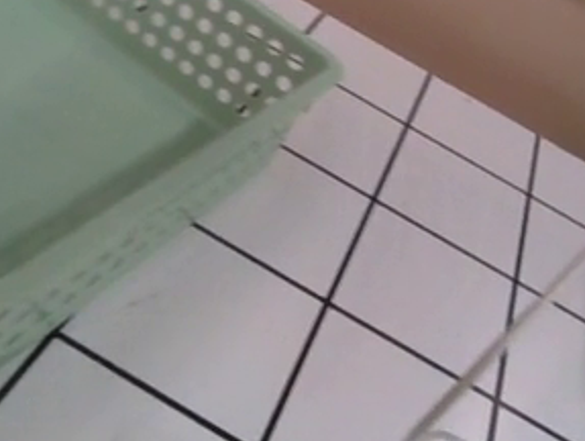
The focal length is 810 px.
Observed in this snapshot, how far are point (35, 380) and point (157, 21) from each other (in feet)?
0.773

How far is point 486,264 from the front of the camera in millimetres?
501

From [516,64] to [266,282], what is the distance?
1.227 ft

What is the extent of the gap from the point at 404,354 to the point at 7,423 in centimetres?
19.8

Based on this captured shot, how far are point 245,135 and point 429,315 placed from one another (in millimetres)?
159

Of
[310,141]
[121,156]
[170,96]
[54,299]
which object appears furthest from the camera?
[310,141]

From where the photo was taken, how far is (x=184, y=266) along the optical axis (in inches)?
15.83

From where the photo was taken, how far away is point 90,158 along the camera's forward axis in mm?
423

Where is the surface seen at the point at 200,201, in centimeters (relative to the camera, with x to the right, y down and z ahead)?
(-4.5, -1.0, 40.1)

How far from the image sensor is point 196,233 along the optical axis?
16.55 inches

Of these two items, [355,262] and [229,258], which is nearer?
[229,258]

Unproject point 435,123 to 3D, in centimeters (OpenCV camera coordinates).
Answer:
(10.6, -7.2, 59.4)

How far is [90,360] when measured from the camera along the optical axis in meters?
0.346

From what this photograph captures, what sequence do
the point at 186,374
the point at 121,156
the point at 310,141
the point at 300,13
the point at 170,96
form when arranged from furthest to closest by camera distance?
the point at 300,13, the point at 310,141, the point at 170,96, the point at 121,156, the point at 186,374

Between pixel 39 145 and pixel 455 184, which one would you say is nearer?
pixel 39 145

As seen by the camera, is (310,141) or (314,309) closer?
(314,309)

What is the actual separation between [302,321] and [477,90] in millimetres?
374

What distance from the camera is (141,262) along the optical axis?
0.392 m

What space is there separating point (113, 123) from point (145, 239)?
0.109 m

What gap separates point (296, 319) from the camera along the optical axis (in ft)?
1.339

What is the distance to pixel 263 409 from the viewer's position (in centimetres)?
36.3

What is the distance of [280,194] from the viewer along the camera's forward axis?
1.535ft

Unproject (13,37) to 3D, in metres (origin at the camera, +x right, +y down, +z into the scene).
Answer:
(-0.164, -0.107, 0.464)
